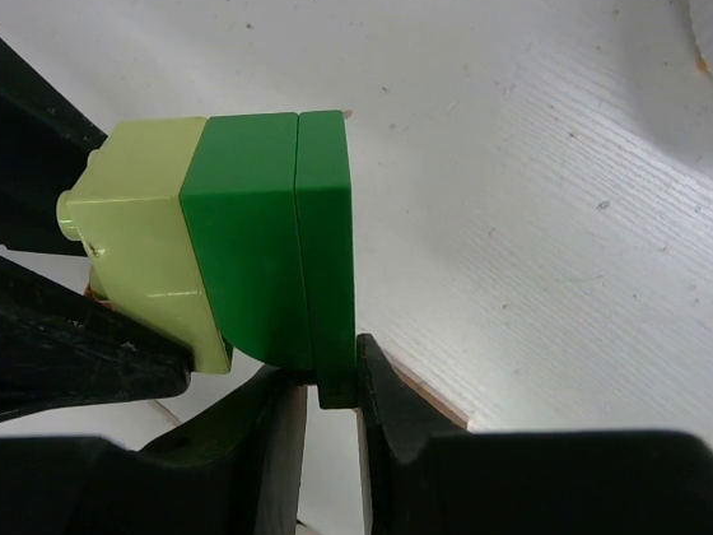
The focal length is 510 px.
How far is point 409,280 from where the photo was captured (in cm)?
25.8

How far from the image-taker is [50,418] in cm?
33.5

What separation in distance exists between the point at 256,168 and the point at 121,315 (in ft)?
0.133

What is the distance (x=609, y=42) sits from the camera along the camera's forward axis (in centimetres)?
22.0

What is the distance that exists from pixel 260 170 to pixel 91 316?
0.140 feet

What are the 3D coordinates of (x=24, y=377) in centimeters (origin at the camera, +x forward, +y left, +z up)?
(9.9, 6.7, -2.2)

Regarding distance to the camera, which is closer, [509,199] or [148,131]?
[148,131]

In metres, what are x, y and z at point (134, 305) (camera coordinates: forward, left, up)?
(0.100, 0.045, -0.008)

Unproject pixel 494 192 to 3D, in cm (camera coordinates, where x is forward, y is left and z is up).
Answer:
(24.1, -6.6, 3.5)

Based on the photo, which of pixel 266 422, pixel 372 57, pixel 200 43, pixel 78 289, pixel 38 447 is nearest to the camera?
pixel 38 447

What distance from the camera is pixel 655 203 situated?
22.4cm

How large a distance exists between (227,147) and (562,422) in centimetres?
21.9

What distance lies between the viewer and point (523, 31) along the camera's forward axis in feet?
0.751

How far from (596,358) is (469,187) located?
0.102 meters

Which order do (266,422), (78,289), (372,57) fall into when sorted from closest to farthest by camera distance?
(266,422) < (372,57) < (78,289)

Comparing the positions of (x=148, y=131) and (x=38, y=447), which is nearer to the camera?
(x=38, y=447)

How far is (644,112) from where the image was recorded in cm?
22.0

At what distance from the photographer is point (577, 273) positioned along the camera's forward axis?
236 mm

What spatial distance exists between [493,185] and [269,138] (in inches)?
6.45

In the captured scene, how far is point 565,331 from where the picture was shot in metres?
0.241

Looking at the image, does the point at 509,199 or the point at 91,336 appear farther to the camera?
the point at 509,199

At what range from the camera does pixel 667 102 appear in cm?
21.8

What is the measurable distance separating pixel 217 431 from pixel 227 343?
34 mm
